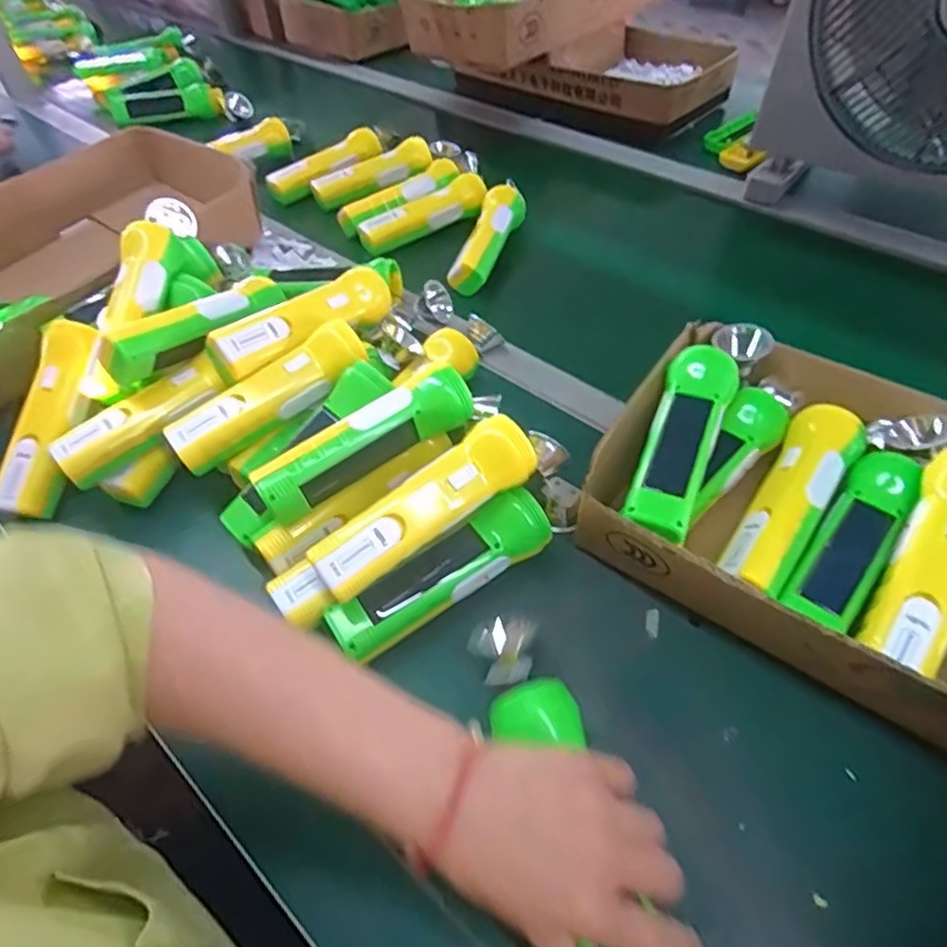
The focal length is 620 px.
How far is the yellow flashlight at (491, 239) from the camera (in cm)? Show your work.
Opposite edges: (513, 183), (460, 296)
Actual size ≈ 14.3 cm
Size in pixels = √((513 - 460)² + (296 - 183)²) = 125 px
Depth = focal length × actual size / size in pixels = 620 × 14.3 / 125 = 70.9 cm
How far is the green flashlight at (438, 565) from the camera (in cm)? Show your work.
Opposite edges: (336, 641), (543, 509)
Actual size ≈ 16.9 cm
Size in pixels = √((543 - 336)² + (641 - 509)²) = 246 px
Depth = focal length × actual size / size in pixels = 620 × 16.9 / 246 = 42.6 cm
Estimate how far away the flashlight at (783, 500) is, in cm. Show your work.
Opposite edges: (844, 408), (742, 580)
Actual size ≈ 14.0 cm
Size in pixels = √((844 - 742)² + (580 - 408)²) = 200 px
Depth = focal length × actual size / size in pixels = 620 × 14.0 / 200 = 43.4 cm
